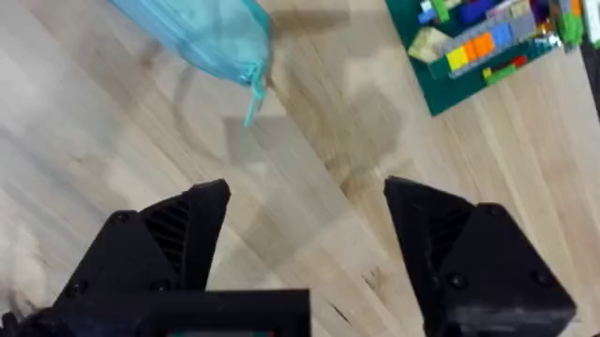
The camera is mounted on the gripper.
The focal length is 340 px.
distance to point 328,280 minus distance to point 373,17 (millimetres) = 123
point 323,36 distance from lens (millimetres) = 346
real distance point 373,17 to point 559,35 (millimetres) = 159
